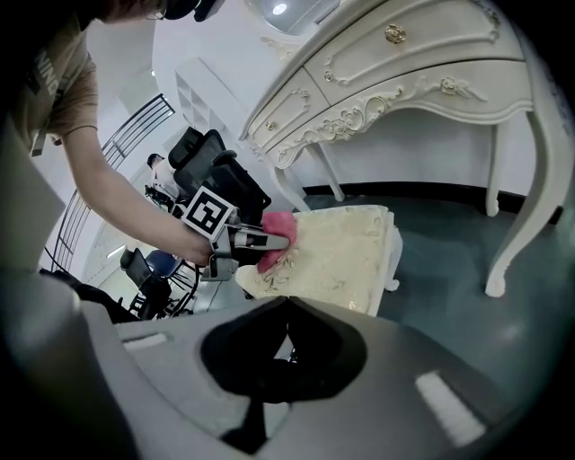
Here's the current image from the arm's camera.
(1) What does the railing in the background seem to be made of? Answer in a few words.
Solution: Dark metal bars
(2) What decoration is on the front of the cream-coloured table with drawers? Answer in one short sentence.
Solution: It has raised, carved scrolls and floral shapes.
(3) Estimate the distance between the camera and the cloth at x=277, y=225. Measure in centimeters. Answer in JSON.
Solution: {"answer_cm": 27.8}
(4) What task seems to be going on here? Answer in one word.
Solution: Cleaning
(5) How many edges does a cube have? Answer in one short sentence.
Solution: A cube has twelve edges.
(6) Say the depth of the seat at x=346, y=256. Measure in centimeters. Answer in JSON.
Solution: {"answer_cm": 19.1}
